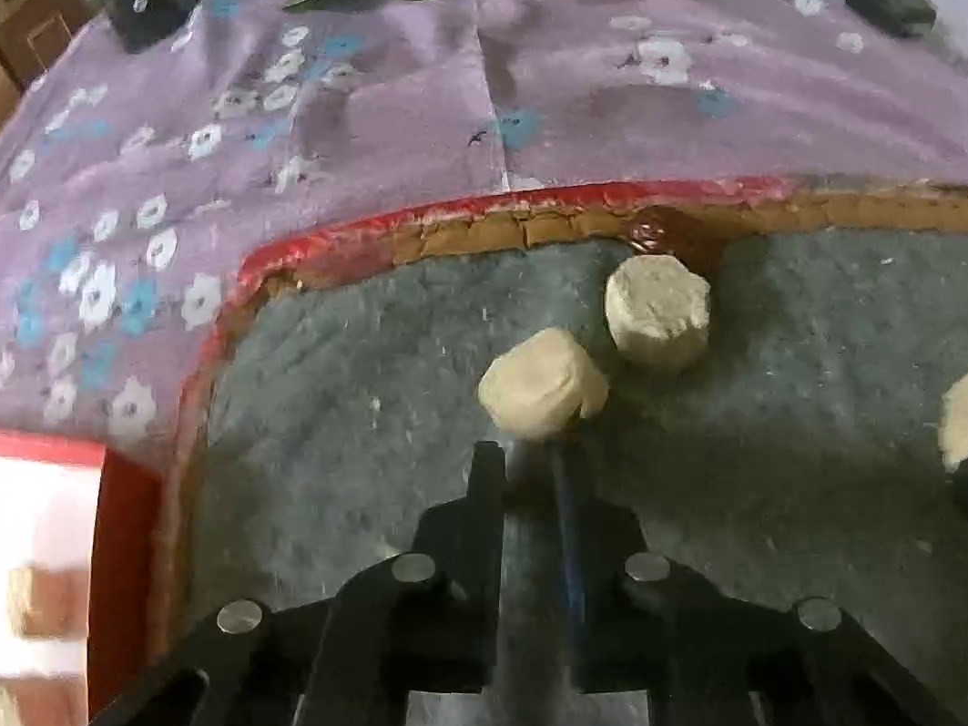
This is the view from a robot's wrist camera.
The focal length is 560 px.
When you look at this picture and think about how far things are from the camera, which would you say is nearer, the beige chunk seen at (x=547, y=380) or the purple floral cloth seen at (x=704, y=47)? The beige chunk.
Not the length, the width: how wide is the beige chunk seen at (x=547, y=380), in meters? ~0.026 m.
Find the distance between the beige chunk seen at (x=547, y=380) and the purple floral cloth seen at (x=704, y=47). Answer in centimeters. ~17.4 cm.
